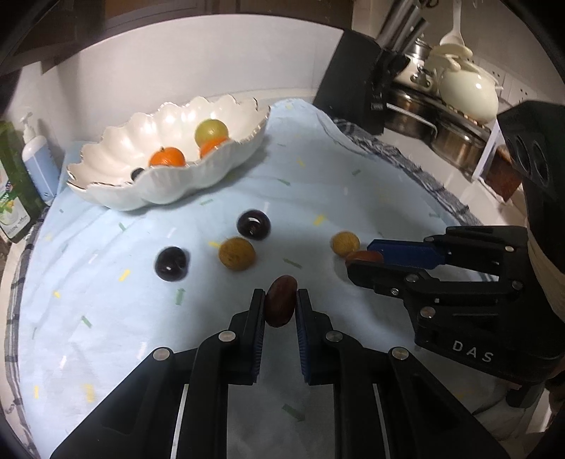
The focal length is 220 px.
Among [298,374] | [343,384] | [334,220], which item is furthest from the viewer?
[334,220]

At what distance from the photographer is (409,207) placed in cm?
22.7

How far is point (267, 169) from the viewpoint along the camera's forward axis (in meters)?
0.264

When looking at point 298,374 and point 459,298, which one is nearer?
point 459,298

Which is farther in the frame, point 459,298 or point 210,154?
point 210,154

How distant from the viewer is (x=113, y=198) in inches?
5.99

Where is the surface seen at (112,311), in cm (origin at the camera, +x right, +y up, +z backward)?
(-13.8, -5.8, -13.2)

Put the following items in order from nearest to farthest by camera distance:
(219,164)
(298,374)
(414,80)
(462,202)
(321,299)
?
(298,374)
(321,299)
(219,164)
(462,202)
(414,80)

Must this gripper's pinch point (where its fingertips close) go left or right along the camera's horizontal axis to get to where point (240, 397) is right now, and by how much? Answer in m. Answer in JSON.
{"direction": "left", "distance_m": 0.024}

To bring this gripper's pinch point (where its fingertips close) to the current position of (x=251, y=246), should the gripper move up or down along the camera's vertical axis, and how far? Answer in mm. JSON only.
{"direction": "up", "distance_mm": 30}

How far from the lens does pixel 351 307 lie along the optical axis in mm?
150

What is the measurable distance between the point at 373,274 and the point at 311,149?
246 mm

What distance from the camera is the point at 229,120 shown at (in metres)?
0.306

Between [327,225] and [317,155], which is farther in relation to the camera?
[317,155]

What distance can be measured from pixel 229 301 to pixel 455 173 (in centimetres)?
50.1

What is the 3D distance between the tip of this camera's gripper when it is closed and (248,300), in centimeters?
3.2

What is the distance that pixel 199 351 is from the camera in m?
0.068

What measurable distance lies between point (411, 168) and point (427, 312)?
0.326 meters

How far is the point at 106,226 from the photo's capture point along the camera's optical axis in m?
0.190

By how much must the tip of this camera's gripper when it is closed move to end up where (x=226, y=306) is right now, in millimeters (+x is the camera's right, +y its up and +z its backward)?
(-38, -13, -17)

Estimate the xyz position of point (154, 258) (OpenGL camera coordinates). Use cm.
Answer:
(-11.1, -1.6, -17.0)

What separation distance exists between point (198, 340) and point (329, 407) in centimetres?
9.6

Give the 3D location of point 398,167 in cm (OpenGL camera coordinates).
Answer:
(19.7, 12.0, -30.7)

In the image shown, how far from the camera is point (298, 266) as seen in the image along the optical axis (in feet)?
0.564

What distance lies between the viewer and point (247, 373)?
0.213 feet

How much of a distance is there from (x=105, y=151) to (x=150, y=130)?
3.66 inches

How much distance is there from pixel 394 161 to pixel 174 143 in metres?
0.377
